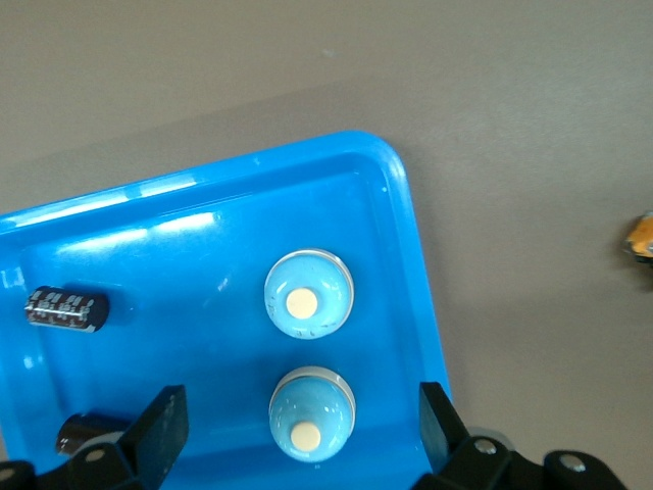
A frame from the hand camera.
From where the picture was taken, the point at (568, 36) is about 26 centimeters away.
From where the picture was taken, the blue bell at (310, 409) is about 27 centimeters away.
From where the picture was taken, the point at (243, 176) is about 26 centimeters away.
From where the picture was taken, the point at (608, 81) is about 26 centimeters away.
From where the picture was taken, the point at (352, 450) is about 30 centimeters away.
